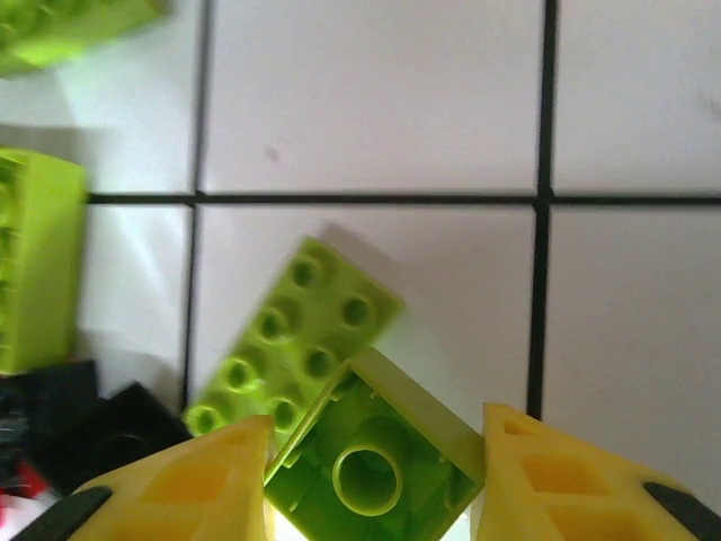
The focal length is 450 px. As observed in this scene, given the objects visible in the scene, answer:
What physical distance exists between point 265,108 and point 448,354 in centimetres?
8.8

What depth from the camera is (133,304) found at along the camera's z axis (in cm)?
14.1

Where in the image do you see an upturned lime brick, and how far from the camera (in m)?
(377, 462), 0.089 m

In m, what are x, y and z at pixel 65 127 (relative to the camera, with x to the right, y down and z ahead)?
(-0.100, -0.050, 0.149)

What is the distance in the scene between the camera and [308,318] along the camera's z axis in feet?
0.380

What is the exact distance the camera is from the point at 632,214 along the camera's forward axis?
106 millimetres

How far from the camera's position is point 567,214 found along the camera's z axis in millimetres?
109

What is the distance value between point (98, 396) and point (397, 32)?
143mm

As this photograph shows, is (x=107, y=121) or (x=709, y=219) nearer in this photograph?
(x=709, y=219)

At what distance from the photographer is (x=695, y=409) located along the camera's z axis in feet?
0.333

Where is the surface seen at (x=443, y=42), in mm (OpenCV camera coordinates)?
(22, -62, 118)

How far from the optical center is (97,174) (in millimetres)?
146

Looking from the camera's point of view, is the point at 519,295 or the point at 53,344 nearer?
the point at 519,295

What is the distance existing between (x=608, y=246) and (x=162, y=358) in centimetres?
13.0

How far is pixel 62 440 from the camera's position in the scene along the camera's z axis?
11.3 cm

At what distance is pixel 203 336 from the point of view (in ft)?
0.440

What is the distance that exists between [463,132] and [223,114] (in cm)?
7.2
